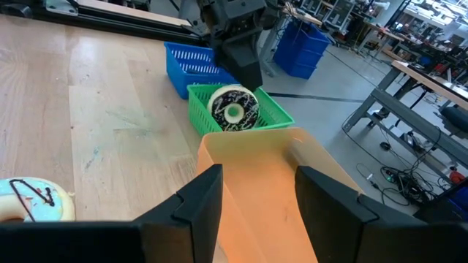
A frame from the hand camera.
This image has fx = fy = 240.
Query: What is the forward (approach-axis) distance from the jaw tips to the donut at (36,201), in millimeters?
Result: 62 millimeters more.
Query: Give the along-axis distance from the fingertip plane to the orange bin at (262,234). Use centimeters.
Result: Looks like 12.2 centimeters.
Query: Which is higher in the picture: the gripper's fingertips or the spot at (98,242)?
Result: The gripper's fingertips are higher in the picture.
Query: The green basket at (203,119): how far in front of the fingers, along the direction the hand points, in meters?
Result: Approx. 0.230 meters.
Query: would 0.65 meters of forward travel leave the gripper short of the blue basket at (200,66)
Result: No.
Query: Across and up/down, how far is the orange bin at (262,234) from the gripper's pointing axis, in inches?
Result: The in-plane displacement from the gripper axis to the orange bin at (262,234) amounts to 0.8 inches right and 6.0 inches down.
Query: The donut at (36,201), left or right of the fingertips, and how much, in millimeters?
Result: 172 millimeters left to line up with the donut at (36,201).
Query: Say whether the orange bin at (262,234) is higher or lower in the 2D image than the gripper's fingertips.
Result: The orange bin at (262,234) is lower in the 2D image.
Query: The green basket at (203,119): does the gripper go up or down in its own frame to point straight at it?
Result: In gripper coordinates, the vertical direction toward the green basket at (203,119) is down.
